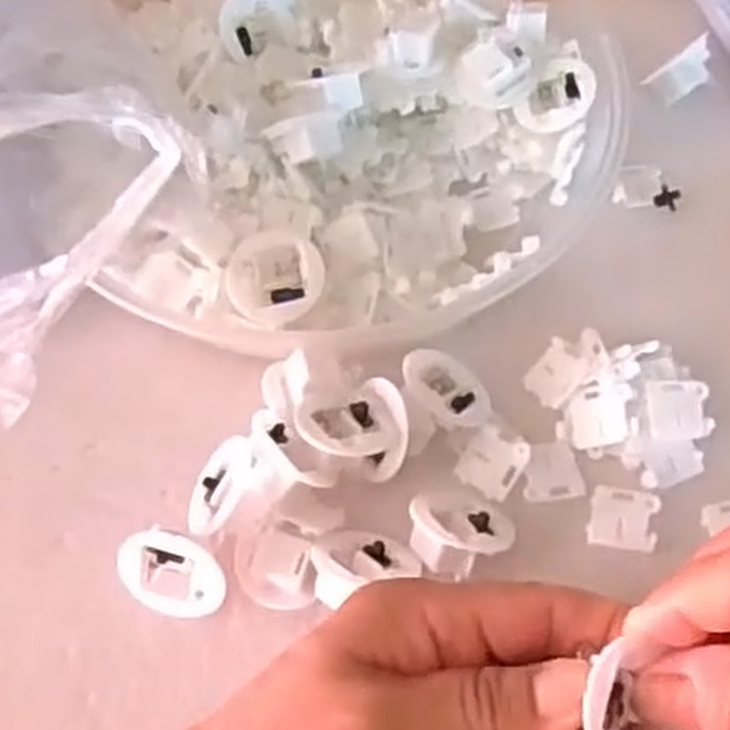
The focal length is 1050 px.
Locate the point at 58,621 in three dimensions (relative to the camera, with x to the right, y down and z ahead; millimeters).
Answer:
(-94, 79, 329)

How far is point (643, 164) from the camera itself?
41.4cm

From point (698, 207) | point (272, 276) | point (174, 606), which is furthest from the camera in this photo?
point (698, 207)

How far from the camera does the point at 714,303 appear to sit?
379 mm

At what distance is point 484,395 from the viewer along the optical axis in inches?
13.93

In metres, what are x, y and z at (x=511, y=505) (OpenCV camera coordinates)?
(0.047, 0.045, 0.337)

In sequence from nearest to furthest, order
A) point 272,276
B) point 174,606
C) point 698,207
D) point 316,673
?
point 316,673
point 174,606
point 272,276
point 698,207

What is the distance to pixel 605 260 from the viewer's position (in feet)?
1.281

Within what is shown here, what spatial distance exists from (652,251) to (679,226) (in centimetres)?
1.6

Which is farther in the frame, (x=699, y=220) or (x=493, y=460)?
(x=699, y=220)

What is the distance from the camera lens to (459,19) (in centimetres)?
41.1

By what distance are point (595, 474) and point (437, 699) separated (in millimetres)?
116

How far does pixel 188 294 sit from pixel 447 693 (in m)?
0.172

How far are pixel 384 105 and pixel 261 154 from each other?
2.25 inches

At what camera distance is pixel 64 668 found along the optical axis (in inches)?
12.66

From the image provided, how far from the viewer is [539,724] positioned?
0.251 m

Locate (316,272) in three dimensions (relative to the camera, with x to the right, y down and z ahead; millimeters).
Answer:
(-16, -32, 354)

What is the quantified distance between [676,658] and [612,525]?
8.6 centimetres

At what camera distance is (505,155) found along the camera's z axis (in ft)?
1.328

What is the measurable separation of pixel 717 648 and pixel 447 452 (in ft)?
0.413

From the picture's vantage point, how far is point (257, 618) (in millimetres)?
330

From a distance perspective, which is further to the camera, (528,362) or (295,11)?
(295,11)
